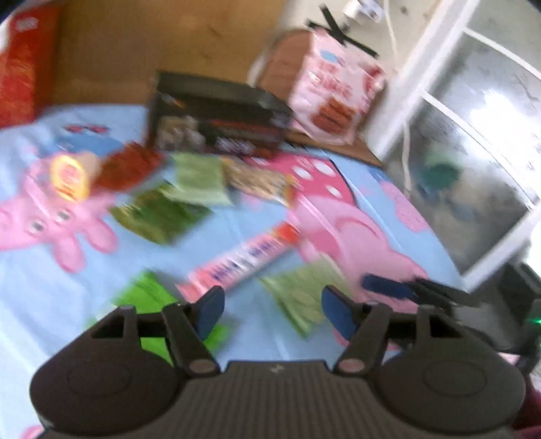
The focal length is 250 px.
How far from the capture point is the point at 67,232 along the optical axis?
0.528 feet

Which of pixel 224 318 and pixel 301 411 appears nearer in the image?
pixel 301 411

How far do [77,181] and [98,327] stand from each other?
17.5 cm

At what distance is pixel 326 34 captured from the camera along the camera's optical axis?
1.188ft

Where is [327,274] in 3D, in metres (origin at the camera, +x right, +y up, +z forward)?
(0.051, -0.044, 0.254)

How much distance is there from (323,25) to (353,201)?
1.304ft

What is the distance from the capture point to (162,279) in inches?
7.08

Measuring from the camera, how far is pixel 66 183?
0.170 metres

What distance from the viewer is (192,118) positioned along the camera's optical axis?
26.7 centimetres

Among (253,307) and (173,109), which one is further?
(173,109)

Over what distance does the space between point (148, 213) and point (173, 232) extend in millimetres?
28

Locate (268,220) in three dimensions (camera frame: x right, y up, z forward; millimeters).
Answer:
(-10, 13, 274)

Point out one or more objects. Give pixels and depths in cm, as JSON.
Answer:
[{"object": "bright green packet", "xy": [152, 297], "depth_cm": 15.8}, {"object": "black box", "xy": [220, 118], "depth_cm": 28.4}, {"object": "long pink-and-white stick pack", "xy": [236, 263], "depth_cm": 19.3}, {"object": "round yellow lid", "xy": [69, 178], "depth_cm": 16.9}, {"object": "dark green packet", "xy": [158, 212], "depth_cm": 20.4}, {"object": "light green packet", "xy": [300, 297], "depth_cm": 22.2}]

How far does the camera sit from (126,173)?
225 millimetres

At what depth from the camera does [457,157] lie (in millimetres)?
504

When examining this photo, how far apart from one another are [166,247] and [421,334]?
195mm

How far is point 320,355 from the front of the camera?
0.631 ft

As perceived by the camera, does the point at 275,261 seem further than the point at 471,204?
No
